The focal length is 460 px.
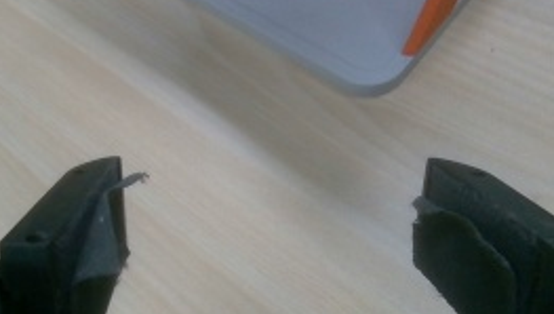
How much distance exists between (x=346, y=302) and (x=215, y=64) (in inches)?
6.24

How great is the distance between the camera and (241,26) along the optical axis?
11.34 inches

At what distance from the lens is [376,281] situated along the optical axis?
221 millimetres

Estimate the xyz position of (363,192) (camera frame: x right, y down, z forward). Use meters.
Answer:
(0.043, 0.018, 0.238)

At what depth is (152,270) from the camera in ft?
0.794

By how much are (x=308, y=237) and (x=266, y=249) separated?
2.2cm

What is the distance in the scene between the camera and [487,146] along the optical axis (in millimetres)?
238

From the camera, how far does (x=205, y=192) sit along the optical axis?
25.3 centimetres

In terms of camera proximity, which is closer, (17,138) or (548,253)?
(548,253)

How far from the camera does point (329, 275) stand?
0.225 m

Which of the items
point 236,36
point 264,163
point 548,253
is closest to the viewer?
point 548,253

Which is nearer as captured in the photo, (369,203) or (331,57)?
(369,203)

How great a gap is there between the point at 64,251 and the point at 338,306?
0.564 ft

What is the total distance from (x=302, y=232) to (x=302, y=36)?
0.116 m

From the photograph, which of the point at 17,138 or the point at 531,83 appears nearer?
the point at 531,83

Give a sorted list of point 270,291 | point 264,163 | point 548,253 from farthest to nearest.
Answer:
point 264,163 → point 270,291 → point 548,253

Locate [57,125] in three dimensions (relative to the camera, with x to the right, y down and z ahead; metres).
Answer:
(-0.145, -0.021, 0.289)

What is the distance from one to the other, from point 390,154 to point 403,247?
0.157 feet

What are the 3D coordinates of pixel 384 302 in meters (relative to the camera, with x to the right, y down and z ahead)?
(0.049, 0.067, 0.217)

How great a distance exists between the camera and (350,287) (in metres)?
0.221

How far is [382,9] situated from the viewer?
27.1 centimetres

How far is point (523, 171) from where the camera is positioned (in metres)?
0.230

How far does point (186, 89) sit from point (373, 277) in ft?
0.502
